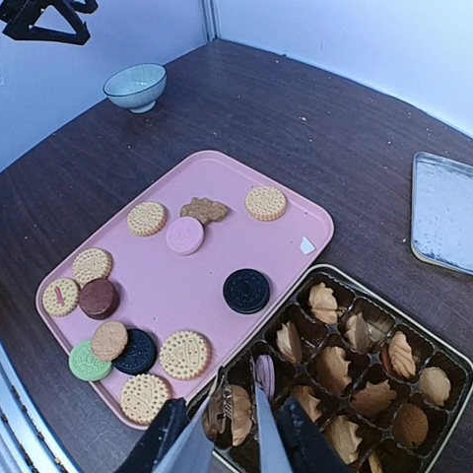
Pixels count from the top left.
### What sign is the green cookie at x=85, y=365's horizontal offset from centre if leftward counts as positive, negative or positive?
positive

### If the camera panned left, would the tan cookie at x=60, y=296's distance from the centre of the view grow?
no

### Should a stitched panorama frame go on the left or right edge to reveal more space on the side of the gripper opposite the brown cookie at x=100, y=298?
right

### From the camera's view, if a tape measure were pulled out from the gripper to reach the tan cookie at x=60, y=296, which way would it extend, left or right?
left

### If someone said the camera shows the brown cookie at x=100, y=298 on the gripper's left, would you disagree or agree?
agree

